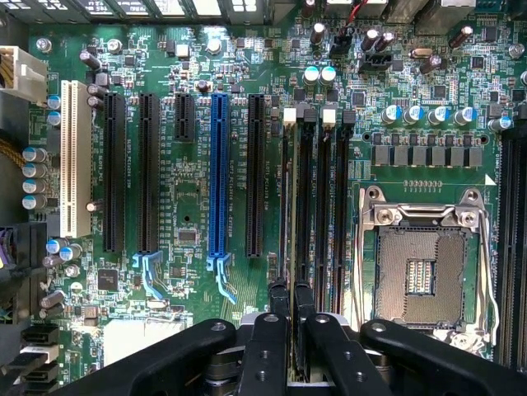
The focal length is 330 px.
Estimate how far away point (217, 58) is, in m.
0.186
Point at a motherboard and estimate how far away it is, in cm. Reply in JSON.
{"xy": [190, 207], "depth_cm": 18.9}
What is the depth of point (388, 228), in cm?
18.4
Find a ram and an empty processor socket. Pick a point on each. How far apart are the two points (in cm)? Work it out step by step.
Ram: at (286, 207), depth ~ 18.7 cm
Empty processor socket: at (422, 273), depth ~ 18.4 cm
Difference across the image ~ 8.6 cm
Depth difference = 18.7 - 18.4 = 0.3 cm
Straight-line distance = sqrt(difference across the image**2 + depth difference**2) = sqrt(8.6**2 + 0.3**2) = 8.6 cm
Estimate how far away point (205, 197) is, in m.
0.189
